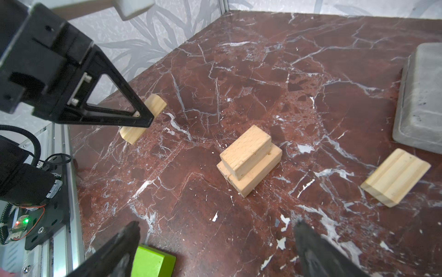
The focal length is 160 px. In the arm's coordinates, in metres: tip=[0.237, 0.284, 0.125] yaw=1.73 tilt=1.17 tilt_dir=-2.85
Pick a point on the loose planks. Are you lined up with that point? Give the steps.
Loose planks: at (396, 177)
Spot straight below the gripper: (242, 250)
Offset right in the image ≈ 0.176 m
Offset up in the image ≈ 0.054 m
Image right, in the arm's axes = (cos(yaw), sin(yaw)) = (cos(1.73), sin(1.73)) = (-0.159, 0.987)
Image up, in the arm's axes = (-sin(yaw), cos(yaw)) = (-0.987, -0.159)
Move = offset right × image right + offset up × image up = 0.176 × (-0.159, 0.987) + 0.054 × (-0.987, -0.159) = (-0.081, 0.165) m
Goal = tip + move = (0.237, 0.284) + (-0.081, 0.165) = (0.156, 0.449) m
Length of the move = √((-0.081)² + 0.165²) = 0.184 m
Lined up (within 0.02 m)? 0.184 ≥ 0.02, so no
